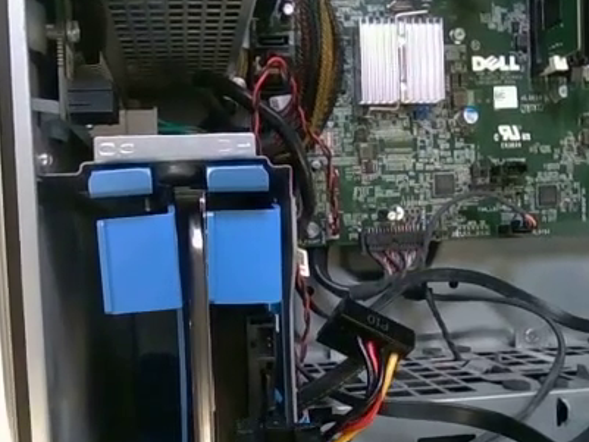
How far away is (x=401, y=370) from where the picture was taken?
0.934 ft

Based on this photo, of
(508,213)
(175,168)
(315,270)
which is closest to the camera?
(175,168)

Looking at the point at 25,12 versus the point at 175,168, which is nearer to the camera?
the point at 25,12

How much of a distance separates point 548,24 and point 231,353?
0.255 meters

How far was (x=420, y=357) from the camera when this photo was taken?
1.005 ft

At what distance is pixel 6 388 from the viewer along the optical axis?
0.947ft

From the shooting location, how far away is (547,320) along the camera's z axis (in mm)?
328

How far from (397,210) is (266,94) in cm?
10.1

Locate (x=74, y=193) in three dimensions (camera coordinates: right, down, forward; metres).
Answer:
(-0.063, -0.008, 0.161)

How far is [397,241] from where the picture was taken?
0.310 metres

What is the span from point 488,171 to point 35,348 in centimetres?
25.6

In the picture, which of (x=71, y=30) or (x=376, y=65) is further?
(x=376, y=65)

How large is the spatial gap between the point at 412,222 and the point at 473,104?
0.233ft

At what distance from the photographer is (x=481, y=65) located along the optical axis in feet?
1.074

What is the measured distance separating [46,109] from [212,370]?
0.087 m

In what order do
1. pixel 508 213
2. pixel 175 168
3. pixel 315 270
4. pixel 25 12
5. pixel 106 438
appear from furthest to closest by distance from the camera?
1. pixel 508 213
2. pixel 315 270
3. pixel 106 438
4. pixel 175 168
5. pixel 25 12

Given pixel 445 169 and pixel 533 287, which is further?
pixel 533 287

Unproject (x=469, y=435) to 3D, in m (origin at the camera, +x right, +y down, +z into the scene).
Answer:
(0.069, 0.086, 0.233)

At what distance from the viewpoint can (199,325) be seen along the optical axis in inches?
6.50

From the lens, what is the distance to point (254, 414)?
6.51 inches

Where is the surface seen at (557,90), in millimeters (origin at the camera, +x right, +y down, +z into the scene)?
(140, -69, 335)

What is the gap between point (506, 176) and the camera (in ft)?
1.075

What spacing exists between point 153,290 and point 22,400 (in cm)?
4.4
